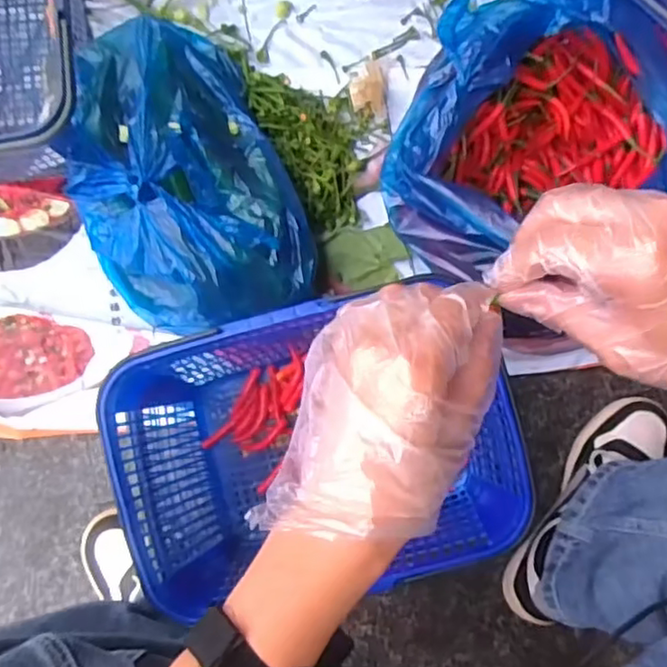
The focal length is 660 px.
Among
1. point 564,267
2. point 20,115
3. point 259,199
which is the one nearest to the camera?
point 564,267

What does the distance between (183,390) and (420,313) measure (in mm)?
397

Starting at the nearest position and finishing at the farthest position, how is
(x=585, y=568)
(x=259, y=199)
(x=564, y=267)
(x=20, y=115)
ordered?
(x=564, y=267)
(x=585, y=568)
(x=259, y=199)
(x=20, y=115)

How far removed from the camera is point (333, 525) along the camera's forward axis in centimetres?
29.8

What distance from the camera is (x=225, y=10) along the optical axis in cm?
82.2

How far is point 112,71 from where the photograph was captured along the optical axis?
718mm

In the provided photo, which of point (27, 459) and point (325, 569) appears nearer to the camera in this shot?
point (325, 569)

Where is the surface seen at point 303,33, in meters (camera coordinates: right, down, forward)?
(-0.036, -0.361, 0.820)

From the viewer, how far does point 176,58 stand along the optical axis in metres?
0.709

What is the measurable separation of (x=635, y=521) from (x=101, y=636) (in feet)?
1.489

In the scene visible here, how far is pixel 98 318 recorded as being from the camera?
75.2cm

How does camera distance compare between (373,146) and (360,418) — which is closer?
(360,418)

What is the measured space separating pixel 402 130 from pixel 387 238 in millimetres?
130

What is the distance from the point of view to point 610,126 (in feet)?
2.493

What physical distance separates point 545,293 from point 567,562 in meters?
0.396

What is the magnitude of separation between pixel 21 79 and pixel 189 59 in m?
0.225

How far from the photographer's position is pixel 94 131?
27.23 inches

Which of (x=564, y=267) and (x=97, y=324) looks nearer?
(x=564, y=267)

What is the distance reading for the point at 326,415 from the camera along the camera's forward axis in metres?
0.313

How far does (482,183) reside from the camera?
75.3 cm

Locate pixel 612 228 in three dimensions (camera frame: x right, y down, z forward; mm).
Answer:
(116, -43, 275)

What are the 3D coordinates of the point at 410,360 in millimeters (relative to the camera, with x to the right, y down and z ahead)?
(35, 12, 294)

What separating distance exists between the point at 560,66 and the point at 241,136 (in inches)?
13.89
